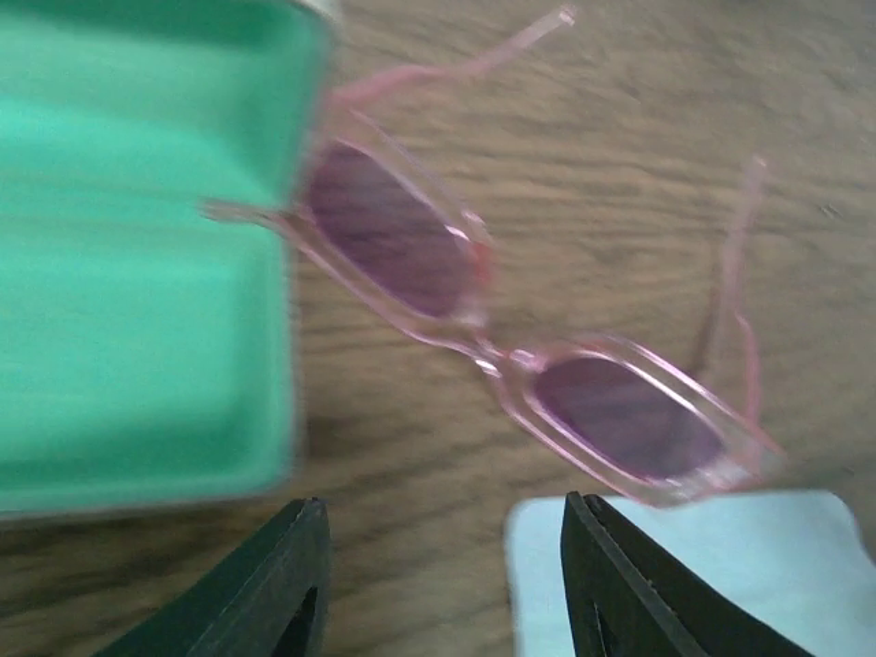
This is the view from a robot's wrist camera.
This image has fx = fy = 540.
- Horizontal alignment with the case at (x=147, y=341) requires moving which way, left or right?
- Left
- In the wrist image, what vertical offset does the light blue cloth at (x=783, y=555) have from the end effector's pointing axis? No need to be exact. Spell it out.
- Six centimetres down
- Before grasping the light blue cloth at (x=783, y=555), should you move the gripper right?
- Yes
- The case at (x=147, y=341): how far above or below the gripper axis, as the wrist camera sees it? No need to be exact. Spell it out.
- Two centimetres up
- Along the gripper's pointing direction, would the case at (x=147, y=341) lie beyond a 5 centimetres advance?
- No
